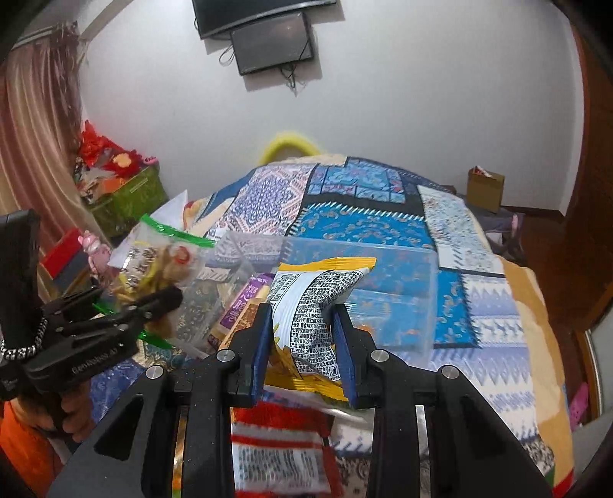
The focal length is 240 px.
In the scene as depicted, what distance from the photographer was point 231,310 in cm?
26.6

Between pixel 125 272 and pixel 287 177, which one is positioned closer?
pixel 125 272

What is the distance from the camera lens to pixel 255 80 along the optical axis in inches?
38.88

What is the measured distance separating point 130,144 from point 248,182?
1543mm

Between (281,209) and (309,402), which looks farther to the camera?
(281,209)

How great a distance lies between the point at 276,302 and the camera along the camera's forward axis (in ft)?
0.378

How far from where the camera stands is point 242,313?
22.4 centimetres

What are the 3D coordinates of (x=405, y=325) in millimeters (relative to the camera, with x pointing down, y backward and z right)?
(76, -229, 114)

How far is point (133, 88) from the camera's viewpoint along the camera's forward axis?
101.1 centimetres

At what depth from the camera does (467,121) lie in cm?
88.5

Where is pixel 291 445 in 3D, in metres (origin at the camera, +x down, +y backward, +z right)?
(0.131, -0.124, -0.006)

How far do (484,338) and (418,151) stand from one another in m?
1.203

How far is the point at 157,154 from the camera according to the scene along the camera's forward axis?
1349 mm

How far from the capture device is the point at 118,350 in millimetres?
93

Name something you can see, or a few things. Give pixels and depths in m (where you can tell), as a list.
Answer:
- clear plastic storage box (383, 276)
- yellow-and-white printed foil snack packet (314, 314): 0.106 m
- patchwork bed quilt (490, 307): 0.214 m

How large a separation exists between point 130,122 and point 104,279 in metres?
1.197

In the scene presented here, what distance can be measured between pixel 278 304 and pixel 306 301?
0.047 feet

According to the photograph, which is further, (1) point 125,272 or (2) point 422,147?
(2) point 422,147
